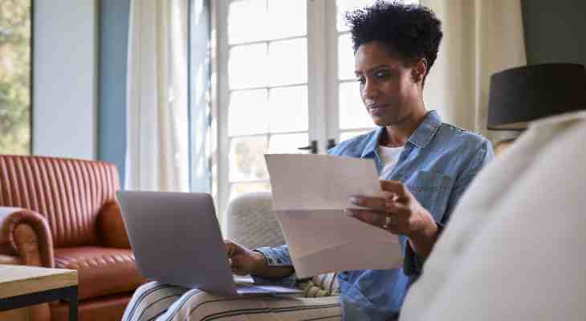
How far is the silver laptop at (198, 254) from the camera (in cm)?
108.8
